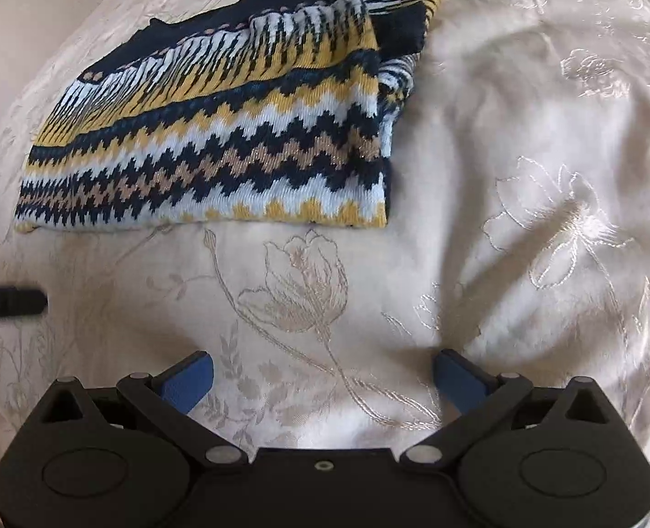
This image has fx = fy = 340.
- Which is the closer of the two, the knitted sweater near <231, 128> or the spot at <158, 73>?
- the knitted sweater near <231, 128>
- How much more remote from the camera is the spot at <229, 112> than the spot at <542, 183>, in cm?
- about 4.7 centimetres
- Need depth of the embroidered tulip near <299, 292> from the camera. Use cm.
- about 15.1 centimetres
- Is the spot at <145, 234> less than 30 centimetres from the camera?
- yes
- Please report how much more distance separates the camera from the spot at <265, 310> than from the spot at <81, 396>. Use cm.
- about 8.7 centimetres
